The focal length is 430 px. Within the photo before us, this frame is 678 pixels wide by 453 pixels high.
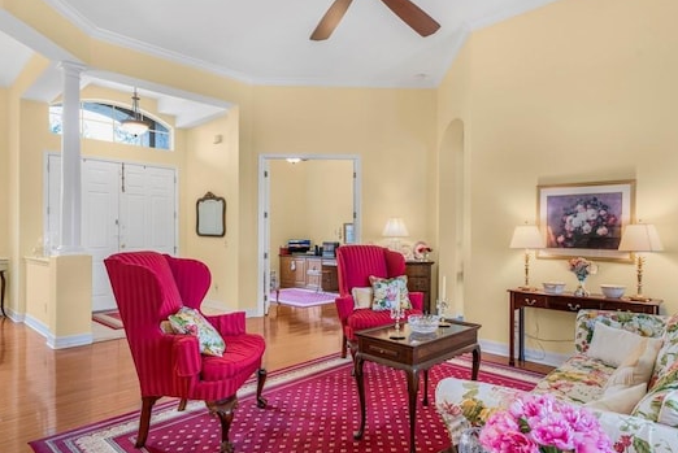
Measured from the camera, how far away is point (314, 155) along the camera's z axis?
630 centimetres

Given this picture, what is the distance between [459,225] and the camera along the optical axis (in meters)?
6.18

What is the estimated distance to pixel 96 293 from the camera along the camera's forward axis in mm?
6994

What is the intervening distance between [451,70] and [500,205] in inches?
87.2

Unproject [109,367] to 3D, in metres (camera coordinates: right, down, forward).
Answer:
(-2.15, 1.34, 4.21)

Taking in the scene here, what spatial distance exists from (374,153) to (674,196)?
3844mm

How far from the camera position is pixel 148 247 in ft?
24.6

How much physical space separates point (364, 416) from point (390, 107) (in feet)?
15.5

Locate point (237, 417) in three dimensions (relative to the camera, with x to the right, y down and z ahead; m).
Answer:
(-0.70, 1.33, 3.05)

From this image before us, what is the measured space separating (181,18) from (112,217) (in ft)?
12.6

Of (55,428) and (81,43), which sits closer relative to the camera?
(55,428)

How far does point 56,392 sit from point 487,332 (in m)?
3.93

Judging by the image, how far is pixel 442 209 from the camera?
6057 mm

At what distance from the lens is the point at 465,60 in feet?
15.7

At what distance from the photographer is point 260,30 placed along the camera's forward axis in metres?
4.78

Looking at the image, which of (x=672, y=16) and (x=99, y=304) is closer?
(x=672, y=16)

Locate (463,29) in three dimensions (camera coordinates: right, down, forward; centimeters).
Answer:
(138, -218, 458)

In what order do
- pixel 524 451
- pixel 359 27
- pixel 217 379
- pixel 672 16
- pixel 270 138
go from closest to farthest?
pixel 524 451 < pixel 217 379 < pixel 672 16 < pixel 359 27 < pixel 270 138

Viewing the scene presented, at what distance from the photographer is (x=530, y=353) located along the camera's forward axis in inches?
162

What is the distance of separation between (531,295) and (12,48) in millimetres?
6529

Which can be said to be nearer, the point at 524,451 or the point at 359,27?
the point at 524,451

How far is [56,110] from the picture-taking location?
653 centimetres

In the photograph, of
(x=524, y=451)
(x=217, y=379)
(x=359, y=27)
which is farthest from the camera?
(x=359, y=27)
